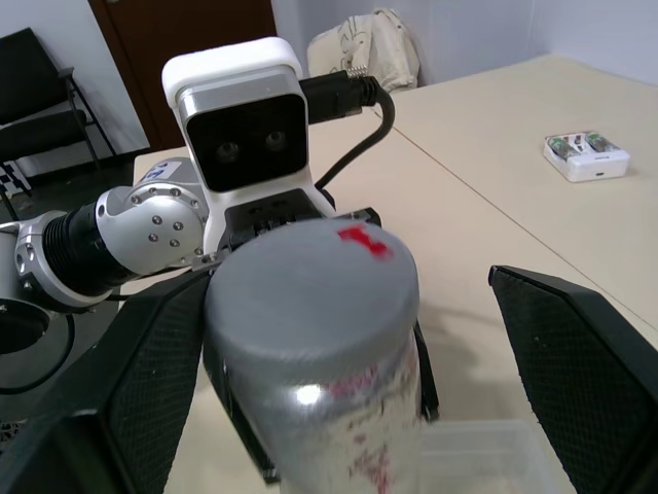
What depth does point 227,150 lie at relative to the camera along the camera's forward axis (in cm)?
14.2

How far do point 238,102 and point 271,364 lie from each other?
8.5cm

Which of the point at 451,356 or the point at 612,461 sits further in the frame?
the point at 451,356

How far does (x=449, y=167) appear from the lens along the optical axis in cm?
50.3

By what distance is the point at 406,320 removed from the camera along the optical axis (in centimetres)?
8.4

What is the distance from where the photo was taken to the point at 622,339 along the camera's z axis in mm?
64

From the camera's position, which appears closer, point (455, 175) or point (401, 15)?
point (455, 175)

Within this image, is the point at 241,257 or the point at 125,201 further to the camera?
the point at 125,201

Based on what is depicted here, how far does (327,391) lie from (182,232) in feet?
0.585

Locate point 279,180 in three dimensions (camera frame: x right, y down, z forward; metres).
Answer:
(-0.017, -0.025, 0.162)

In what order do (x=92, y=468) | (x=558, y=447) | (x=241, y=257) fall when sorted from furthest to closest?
(x=241, y=257), (x=558, y=447), (x=92, y=468)

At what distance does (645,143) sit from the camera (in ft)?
1.585

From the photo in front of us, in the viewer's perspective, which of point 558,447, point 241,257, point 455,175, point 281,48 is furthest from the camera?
point 455,175

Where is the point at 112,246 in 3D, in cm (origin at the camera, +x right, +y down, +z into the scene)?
(-11.9, 0.2, 23.1)

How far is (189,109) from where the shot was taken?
0.415ft

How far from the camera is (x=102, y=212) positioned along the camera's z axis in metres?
0.229

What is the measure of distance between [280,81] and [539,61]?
31.39 inches

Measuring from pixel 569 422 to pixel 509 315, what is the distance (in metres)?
0.027

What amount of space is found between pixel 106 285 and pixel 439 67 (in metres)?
1.078

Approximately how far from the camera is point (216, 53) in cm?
13.4

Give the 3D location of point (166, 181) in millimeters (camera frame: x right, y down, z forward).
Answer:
(-86, -35, 227)

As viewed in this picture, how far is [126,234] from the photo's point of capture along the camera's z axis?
9.03 inches

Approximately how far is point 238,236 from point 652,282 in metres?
0.341
